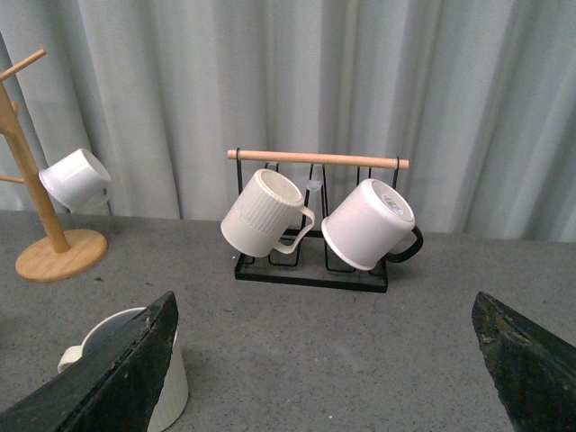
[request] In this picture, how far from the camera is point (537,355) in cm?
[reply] 7.5 centimeters
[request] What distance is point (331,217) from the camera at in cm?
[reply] 47.8 centimeters
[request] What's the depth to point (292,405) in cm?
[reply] 36.8 centimeters
